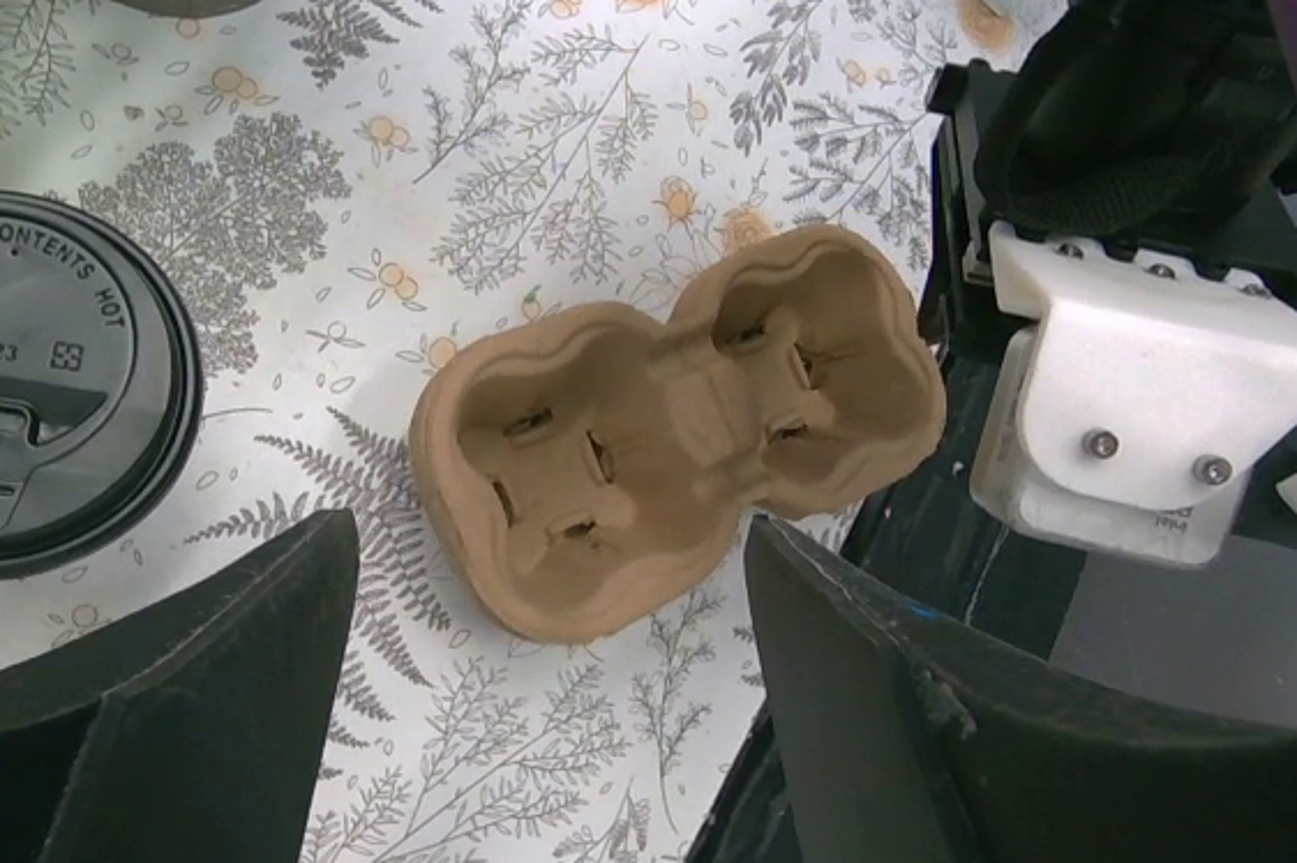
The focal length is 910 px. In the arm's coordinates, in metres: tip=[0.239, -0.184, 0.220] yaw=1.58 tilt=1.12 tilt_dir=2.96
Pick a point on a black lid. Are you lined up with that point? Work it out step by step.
Black lid: at (19, 372)
Spot straight below the gripper: (356, 577)
Offset right in the picture: about -0.096 m
Offset up in the picture: about 0.040 m
Picture right, in the arm's axes = (cos(yaw), sin(yaw)) = (cos(1.58), sin(1.58)) = (-0.009, 1.000)
Picture up, in the arm's axes = (-sin(yaw), cos(yaw)) = (-1.000, -0.009)
Move = offset right * picture right + offset up * picture up = -0.096 * (-0.009, 1.000) + 0.040 * (-1.000, -0.009) = (-0.039, -0.096) m
Goal = tip + move = (0.239, -0.184) + (-0.039, -0.096) = (0.200, -0.280) m
Length of the move = sqrt((-0.039)^2 + (-0.096)^2) = 0.104 m
Lined up (within 0.02 m)? 0.104 >= 0.02, so no
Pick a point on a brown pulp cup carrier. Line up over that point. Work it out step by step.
Brown pulp cup carrier: at (594, 446)
Spot straight below the gripper: (356, 577)
Offset right in the picture: about 0.083 m
Offset up in the picture: about 0.051 m
Picture right, in the arm's axes = (cos(yaw), sin(yaw)) = (cos(1.58), sin(1.58)) = (-0.009, 1.000)
Picture up, in the arm's axes = (-sin(yaw), cos(yaw)) = (-1.000, -0.009)
Move = offset right * picture right + offset up * picture up = 0.083 * (-0.009, 1.000) + 0.051 * (-1.000, -0.009) = (-0.052, 0.083) m
Goal = tip + move = (0.239, -0.184) + (-0.052, 0.083) = (0.187, -0.101) m
Length of the move = sqrt((-0.052)^2 + 0.083^2) = 0.098 m
Lined up before moving (within 0.02 m)? 0.098 >= 0.02, so no
